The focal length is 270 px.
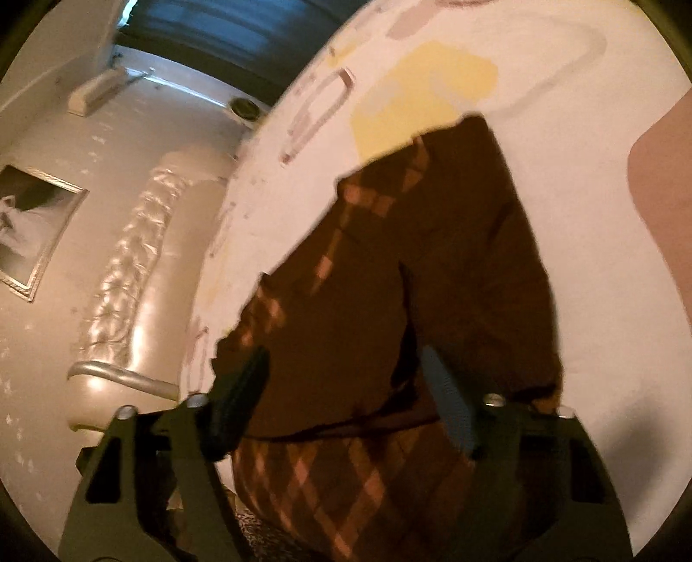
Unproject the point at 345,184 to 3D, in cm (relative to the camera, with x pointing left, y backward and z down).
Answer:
(0.0, -24.8, -9.2)

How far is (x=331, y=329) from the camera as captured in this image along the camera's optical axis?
0.207m

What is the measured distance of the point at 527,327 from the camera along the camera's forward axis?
92mm

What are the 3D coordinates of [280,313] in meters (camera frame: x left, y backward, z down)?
(0.072, -0.288, 0.038)

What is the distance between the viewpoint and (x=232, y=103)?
202.4cm

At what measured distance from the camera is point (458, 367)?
9.1 cm

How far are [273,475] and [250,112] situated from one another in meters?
2.778

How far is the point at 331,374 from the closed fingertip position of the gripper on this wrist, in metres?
0.071

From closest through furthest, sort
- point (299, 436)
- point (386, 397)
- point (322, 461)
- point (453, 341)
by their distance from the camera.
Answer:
1. point (453, 341)
2. point (386, 397)
3. point (322, 461)
4. point (299, 436)

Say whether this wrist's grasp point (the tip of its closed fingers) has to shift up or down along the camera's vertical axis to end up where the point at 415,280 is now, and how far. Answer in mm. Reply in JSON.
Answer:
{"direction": "up", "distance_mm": 36}

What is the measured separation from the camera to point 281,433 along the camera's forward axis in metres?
0.215

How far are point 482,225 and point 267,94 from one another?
301.3cm

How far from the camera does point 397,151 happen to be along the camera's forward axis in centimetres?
20.0

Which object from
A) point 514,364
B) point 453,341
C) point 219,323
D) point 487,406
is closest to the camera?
point 487,406

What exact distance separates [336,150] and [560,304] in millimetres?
320

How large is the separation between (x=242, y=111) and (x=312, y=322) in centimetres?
264.7

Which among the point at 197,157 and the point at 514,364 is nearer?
the point at 514,364

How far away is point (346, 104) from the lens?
366 mm

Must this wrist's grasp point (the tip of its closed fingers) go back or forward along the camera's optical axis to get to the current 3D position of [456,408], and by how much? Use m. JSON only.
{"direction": "back", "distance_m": 0.053}

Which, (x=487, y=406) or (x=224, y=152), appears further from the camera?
(x=224, y=152)

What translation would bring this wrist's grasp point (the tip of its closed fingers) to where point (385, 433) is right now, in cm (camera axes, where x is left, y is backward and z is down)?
(-2.2, -0.4, 5.3)

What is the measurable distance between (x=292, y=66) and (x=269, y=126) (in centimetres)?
169.8

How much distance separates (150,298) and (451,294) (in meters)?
1.242

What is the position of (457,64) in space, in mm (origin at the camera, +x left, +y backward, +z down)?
(-110, -179, -211)

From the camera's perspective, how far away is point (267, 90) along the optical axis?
7.223ft

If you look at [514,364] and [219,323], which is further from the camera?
[219,323]

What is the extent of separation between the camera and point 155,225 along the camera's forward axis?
113.7 cm
